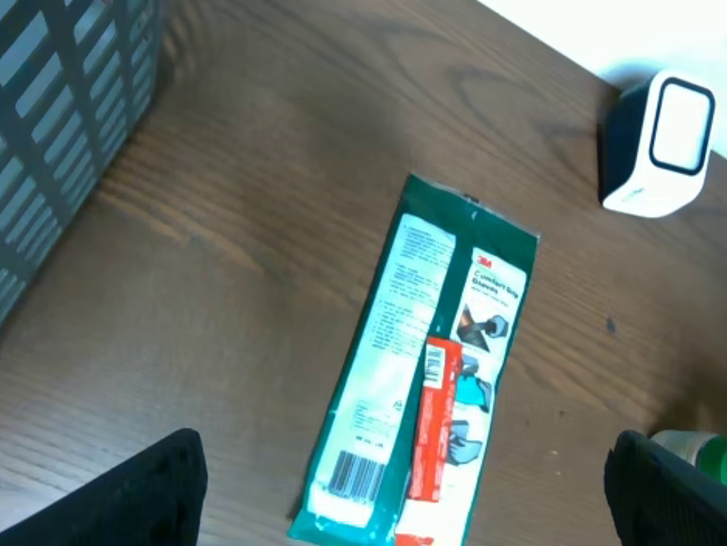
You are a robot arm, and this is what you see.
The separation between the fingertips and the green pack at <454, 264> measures 13.5 in.
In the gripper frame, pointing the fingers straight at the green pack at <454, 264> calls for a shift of 1.8 in to the right and 4.2 in down.
